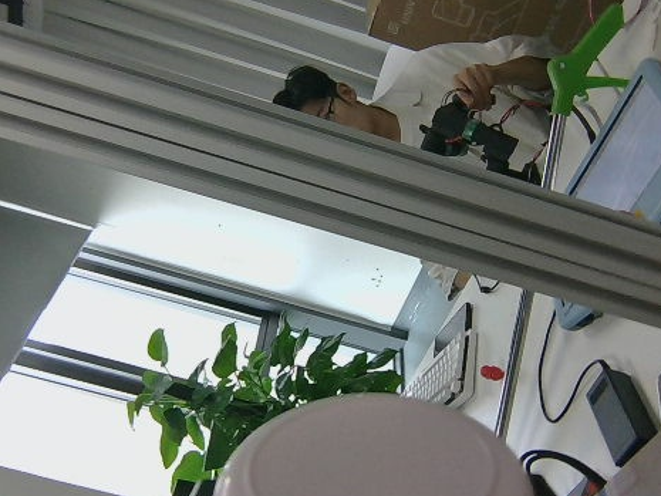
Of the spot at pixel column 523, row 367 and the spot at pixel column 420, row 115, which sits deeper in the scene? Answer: The spot at pixel column 420, row 115.
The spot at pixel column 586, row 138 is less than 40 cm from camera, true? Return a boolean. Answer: False
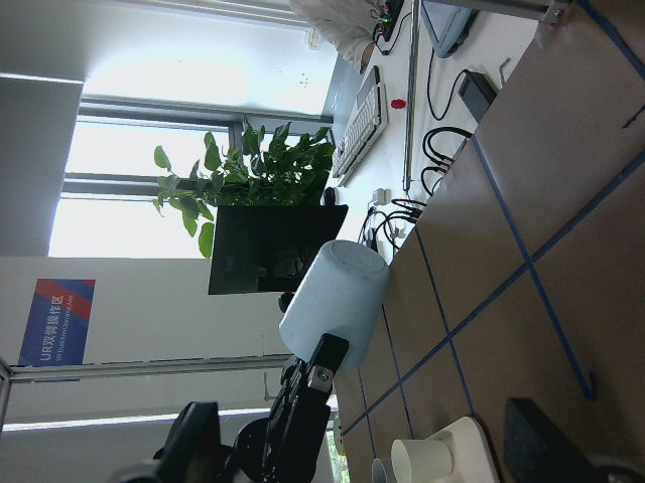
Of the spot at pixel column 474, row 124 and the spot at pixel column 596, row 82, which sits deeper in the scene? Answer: The spot at pixel column 474, row 124.
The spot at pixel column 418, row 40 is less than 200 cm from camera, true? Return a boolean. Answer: True
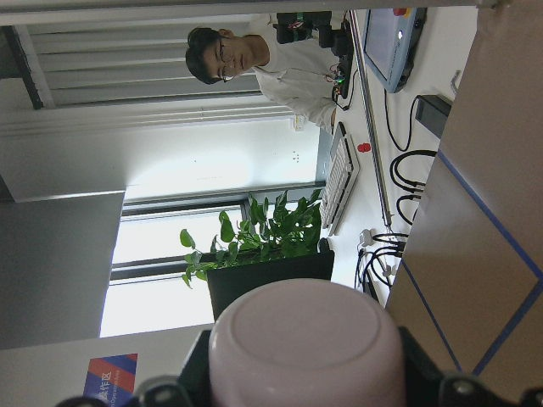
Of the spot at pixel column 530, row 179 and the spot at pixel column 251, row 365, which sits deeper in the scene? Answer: The spot at pixel column 530, row 179.
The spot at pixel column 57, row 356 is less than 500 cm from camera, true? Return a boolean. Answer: True
